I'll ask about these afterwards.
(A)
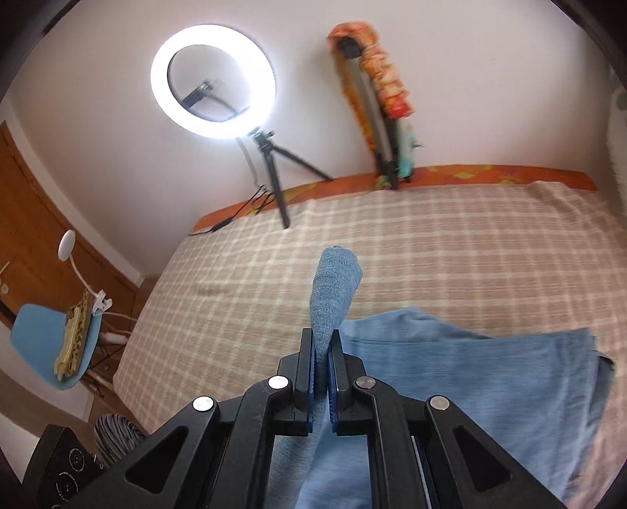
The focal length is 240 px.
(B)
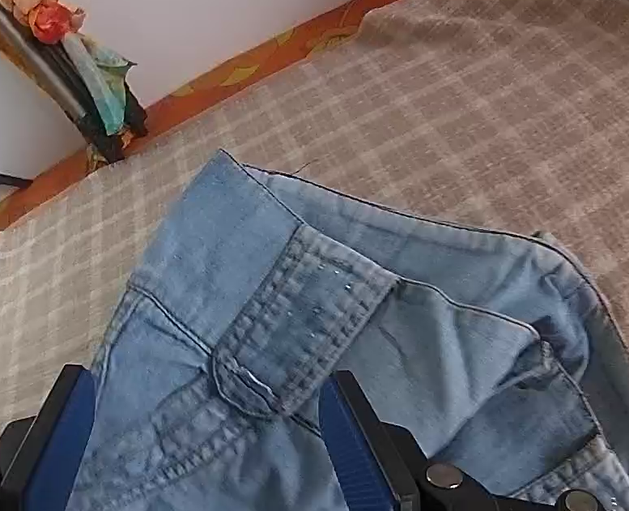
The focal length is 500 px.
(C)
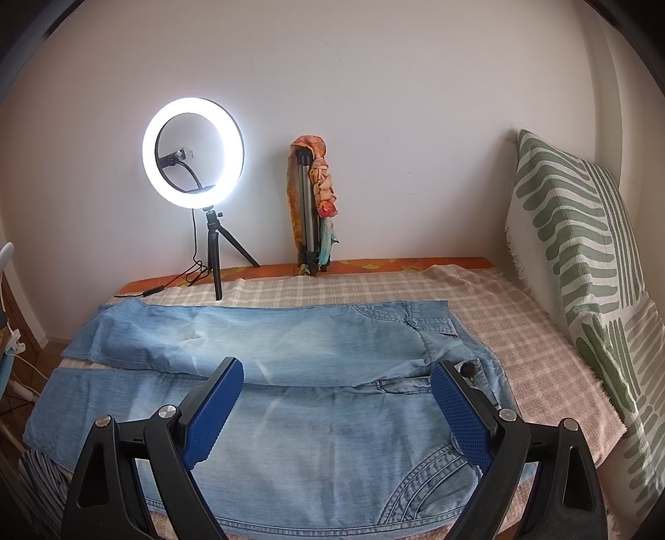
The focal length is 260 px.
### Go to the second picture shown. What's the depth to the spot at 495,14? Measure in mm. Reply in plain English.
The spot at 495,14 appears at a camera distance of 376 mm.

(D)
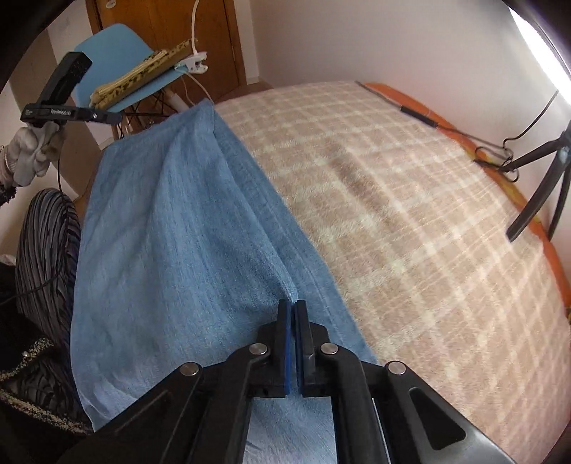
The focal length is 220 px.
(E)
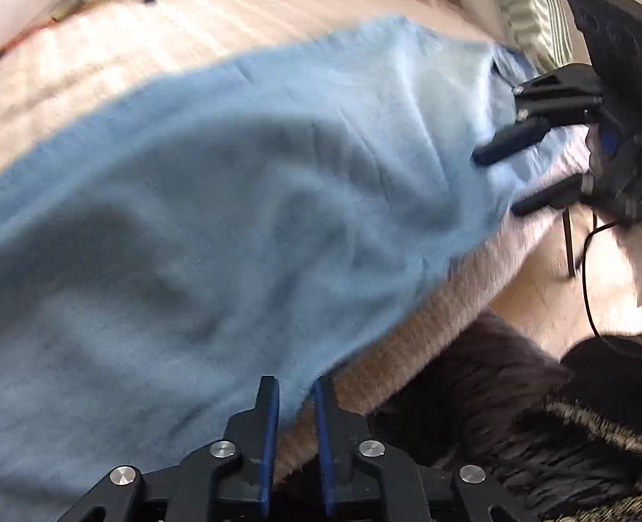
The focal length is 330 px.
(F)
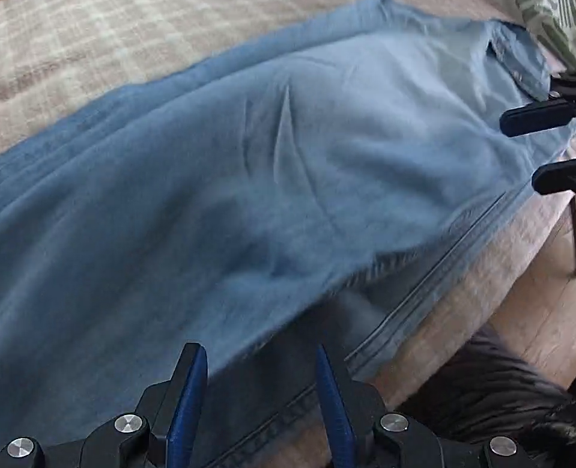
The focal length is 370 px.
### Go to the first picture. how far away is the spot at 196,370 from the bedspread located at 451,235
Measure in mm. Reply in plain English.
The distance from the bedspread located at 451,235 to the spot at 196,370 is 457 mm.

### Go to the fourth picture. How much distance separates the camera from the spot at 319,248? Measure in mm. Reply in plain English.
The range from the camera to the spot at 319,248 is 168 mm.

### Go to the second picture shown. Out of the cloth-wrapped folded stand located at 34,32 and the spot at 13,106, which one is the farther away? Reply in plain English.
Of the cloth-wrapped folded stand located at 34,32 and the spot at 13,106, the one farther from the camera is the spot at 13,106.

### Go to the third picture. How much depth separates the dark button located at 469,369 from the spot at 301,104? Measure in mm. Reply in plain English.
Along the optical axis, the spot at 301,104 is offset behind the dark button located at 469,369 by 150 mm.

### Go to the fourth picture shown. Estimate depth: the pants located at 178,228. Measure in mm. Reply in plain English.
The camera is separated from the pants located at 178,228 by 168 mm.

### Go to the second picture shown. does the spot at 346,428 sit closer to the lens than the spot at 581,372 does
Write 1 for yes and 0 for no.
1

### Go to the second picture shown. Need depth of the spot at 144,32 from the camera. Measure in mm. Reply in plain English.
The spot at 144,32 sits 468 mm from the camera.

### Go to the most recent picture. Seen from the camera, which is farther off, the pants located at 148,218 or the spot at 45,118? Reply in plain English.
Looking at the pants located at 148,218 and the spot at 45,118, the one further back is the spot at 45,118.

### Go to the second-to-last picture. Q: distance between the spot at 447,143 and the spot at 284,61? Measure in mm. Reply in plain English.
The distance from the spot at 447,143 to the spot at 284,61 is 148 mm.

